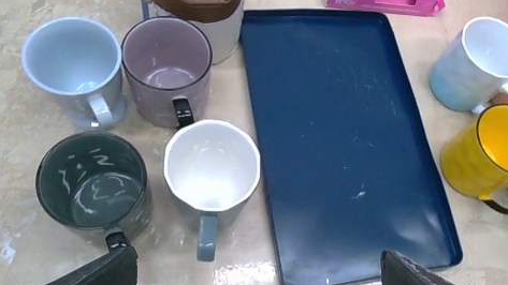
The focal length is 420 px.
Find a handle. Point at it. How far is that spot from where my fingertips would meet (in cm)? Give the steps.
Where the fingertips would meet: pixel (257, 258), depth ≈ 14.8 cm
Handle: pixel (207, 219), depth ≈ 34.8 cm
Forward = object depth - fingertip depth = 34.8 - 14.8 = 20.0 cm
Right of the fingertips ≈ -5.2 cm
Down from the fingertips ≈ 0.0 cm
Straight-line distance = √(forward² + right² + down²) = √(20.0² + (-5.2)² + 0.0²) = 20.7 cm
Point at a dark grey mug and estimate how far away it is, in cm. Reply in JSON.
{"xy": [91, 180], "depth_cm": 42.6}
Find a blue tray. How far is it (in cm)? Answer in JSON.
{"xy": [353, 185], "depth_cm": 49.5}
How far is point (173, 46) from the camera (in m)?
0.450
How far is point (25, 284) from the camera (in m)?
0.398
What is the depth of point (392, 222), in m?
0.487
